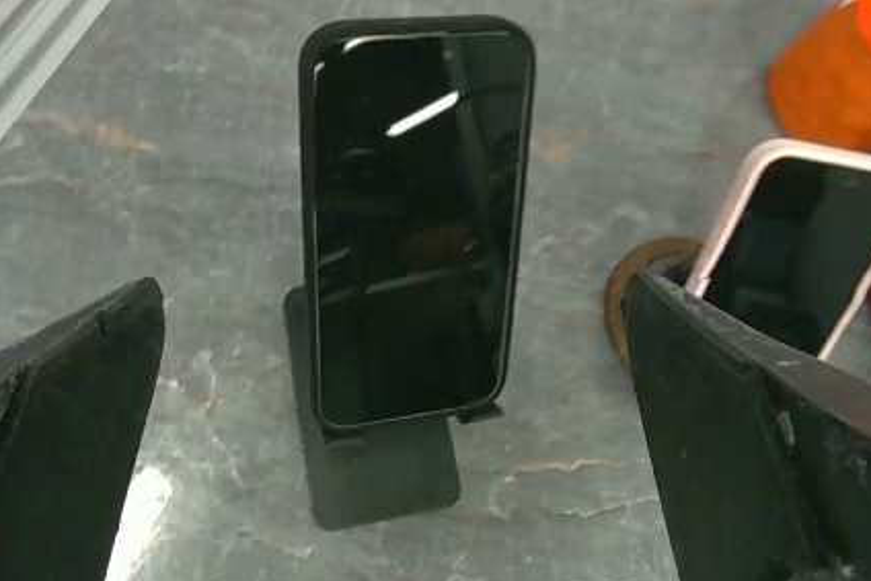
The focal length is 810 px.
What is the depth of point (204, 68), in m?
0.44
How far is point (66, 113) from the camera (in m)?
0.42
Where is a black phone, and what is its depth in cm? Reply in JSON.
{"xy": [415, 107], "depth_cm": 24.9}
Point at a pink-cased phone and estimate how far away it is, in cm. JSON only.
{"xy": [767, 152], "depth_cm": 32.4}
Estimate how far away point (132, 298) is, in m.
0.14
